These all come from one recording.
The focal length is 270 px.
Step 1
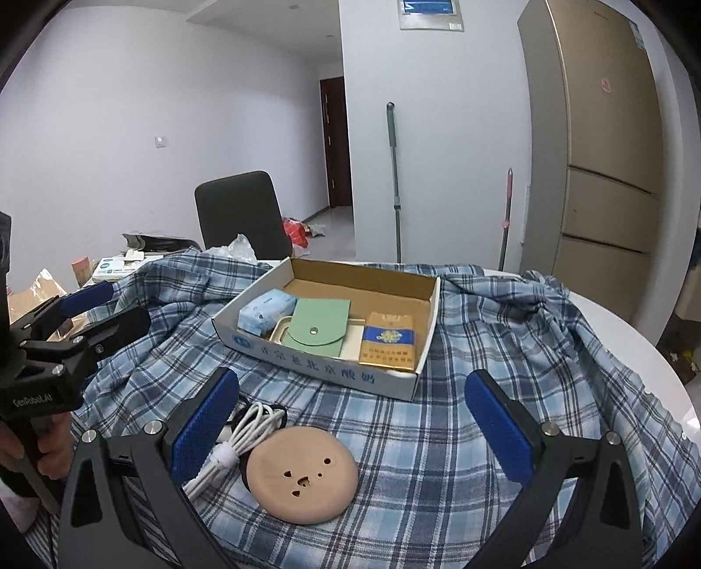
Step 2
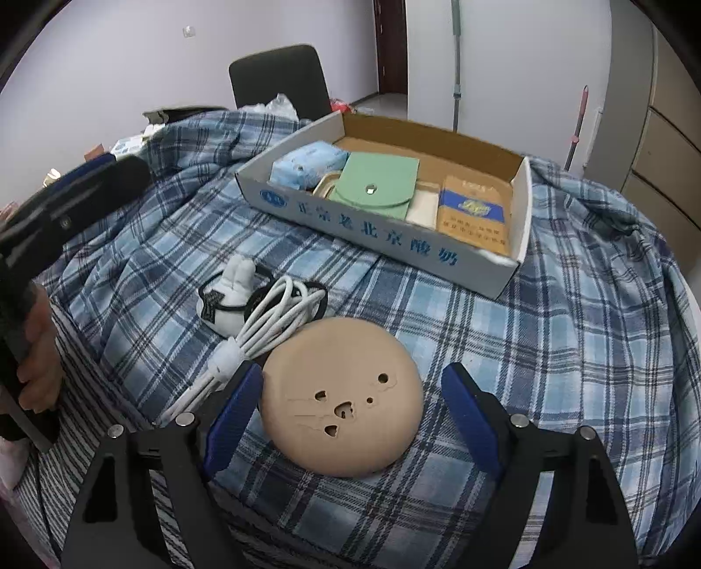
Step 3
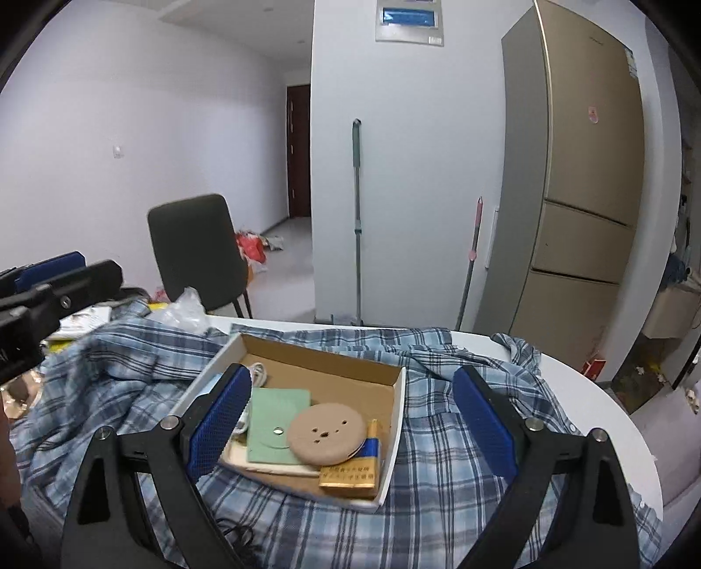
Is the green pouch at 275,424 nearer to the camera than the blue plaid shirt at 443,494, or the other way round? the blue plaid shirt
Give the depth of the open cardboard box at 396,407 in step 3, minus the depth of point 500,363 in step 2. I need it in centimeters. 15.2 cm
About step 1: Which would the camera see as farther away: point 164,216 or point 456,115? point 164,216
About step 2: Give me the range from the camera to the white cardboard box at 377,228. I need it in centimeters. 17.3 cm
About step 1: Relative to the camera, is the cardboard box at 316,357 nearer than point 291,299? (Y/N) Y
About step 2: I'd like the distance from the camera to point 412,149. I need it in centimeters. 29.1 cm
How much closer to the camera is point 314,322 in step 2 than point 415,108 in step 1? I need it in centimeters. 93.2 cm
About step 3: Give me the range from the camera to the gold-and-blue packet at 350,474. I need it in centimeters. 20.4 cm
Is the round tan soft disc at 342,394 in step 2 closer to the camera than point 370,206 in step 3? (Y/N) Y
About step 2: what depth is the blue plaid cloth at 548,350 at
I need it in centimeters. 13.8 cm
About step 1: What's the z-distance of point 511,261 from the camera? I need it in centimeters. 127.8 cm
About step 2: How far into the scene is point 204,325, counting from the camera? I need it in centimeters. 16.9 cm
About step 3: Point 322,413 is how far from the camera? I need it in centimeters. 26.4 cm
